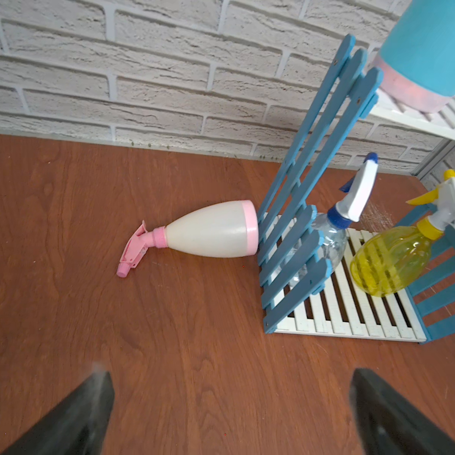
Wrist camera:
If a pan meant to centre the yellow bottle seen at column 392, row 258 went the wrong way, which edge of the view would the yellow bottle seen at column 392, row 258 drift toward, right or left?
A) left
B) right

B

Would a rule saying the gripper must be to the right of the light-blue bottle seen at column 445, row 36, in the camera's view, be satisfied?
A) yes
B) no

B

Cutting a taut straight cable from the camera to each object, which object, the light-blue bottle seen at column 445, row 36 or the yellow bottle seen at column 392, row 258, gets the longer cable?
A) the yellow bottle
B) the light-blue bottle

A

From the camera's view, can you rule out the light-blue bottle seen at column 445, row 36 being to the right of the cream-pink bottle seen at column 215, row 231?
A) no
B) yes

A

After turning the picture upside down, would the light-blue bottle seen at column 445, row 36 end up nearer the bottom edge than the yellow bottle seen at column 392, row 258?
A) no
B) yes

B

